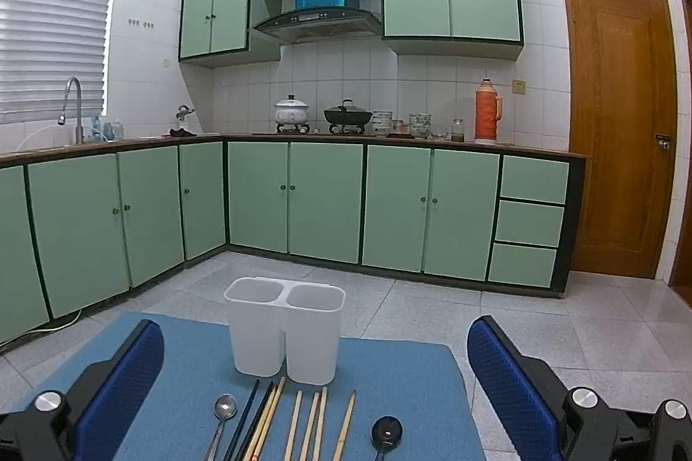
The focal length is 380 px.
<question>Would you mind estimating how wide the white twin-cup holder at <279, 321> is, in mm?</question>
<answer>141 mm</answer>
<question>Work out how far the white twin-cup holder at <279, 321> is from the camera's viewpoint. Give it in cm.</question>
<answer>45.0 cm</answer>
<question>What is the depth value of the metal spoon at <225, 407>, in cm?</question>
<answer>40.6 cm</answer>
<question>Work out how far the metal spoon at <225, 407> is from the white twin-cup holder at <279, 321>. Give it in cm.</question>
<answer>13.0 cm</answer>
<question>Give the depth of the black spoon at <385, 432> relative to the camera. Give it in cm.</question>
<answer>36.2 cm</answer>
